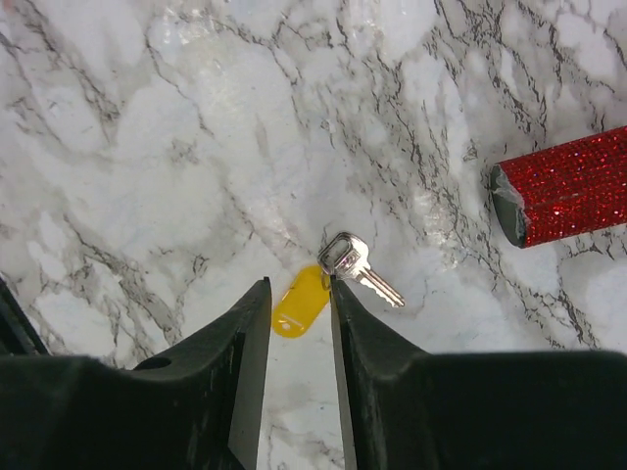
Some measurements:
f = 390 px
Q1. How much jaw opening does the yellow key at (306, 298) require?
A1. ~2.1cm

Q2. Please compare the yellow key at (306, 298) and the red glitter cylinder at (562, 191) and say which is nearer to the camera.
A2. the red glitter cylinder

